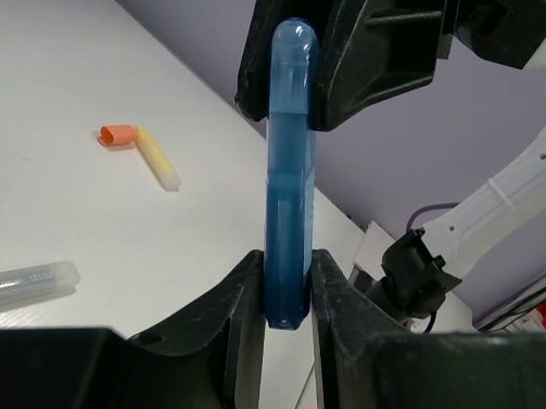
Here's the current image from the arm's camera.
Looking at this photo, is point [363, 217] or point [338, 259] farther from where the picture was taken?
point [363, 217]
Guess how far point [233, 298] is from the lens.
0.097 m
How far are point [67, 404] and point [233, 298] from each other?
0.065 m
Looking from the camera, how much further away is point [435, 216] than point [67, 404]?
0.752 m
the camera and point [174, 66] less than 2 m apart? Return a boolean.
true
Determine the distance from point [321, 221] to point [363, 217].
0.170 m
